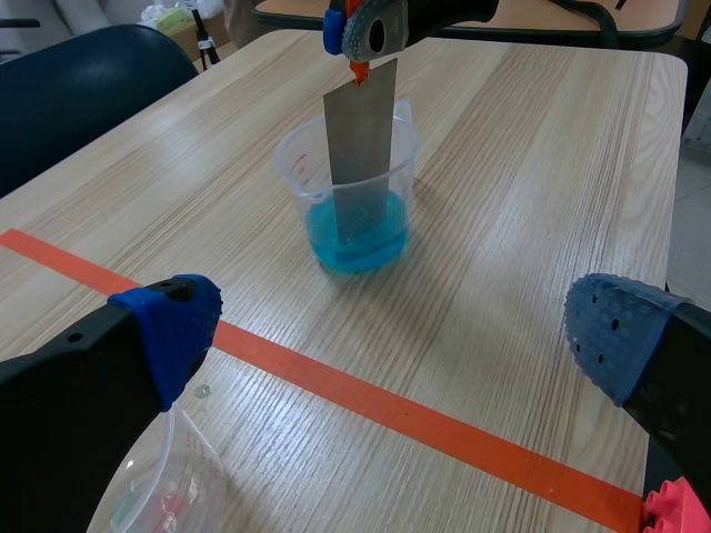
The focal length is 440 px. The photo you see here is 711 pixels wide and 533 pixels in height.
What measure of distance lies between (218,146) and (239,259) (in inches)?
7.56

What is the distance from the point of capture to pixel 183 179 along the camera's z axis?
440 millimetres

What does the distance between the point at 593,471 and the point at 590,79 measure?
1.435 feet

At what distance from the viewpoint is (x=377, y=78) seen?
0.22m

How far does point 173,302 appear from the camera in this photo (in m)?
0.10

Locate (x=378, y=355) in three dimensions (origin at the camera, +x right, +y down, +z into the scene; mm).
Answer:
(12, 50, 272)

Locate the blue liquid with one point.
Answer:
[358, 238]

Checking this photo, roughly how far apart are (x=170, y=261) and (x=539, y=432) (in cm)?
29.7

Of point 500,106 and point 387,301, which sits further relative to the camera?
point 500,106

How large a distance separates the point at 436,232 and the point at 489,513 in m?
0.20

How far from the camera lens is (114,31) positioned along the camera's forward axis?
0.60 m

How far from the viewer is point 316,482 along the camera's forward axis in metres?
0.23

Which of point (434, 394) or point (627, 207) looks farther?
point (627, 207)

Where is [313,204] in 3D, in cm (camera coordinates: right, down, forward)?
(-2.8, -4.4, 27.0)

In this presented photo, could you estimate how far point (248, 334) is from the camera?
295 millimetres

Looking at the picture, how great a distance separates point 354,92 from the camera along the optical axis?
22.0 cm

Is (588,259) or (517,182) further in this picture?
(517,182)

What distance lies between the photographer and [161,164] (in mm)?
467
